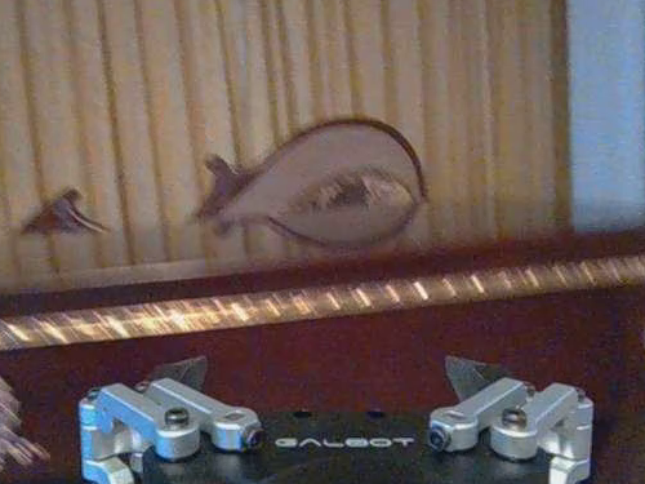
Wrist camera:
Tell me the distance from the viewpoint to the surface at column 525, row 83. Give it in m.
about 2.605 metres
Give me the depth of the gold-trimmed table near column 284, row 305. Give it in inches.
about 14.5 inches
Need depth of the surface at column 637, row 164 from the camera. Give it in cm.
about 184.0 centimetres
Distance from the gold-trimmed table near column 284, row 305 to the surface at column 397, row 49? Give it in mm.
about 2388 millimetres
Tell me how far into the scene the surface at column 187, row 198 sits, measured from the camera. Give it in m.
about 2.430 metres
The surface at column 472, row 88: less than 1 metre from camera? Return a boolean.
false
